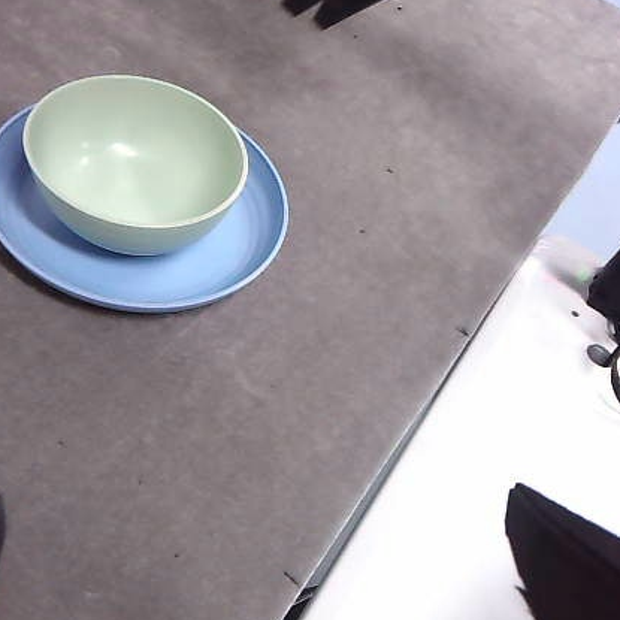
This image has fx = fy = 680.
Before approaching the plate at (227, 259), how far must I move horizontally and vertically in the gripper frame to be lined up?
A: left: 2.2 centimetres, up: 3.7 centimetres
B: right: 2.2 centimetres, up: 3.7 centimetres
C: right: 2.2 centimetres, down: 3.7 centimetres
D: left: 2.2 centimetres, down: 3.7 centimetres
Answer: D: left: 2.2 centimetres, down: 3.7 centimetres
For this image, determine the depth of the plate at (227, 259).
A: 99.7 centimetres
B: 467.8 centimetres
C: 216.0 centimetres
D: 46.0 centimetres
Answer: D: 46.0 centimetres
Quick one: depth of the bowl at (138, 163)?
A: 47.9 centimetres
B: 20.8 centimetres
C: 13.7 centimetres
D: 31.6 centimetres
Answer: A: 47.9 centimetres
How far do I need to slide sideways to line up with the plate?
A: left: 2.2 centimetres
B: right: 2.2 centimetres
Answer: A: left: 2.2 centimetres
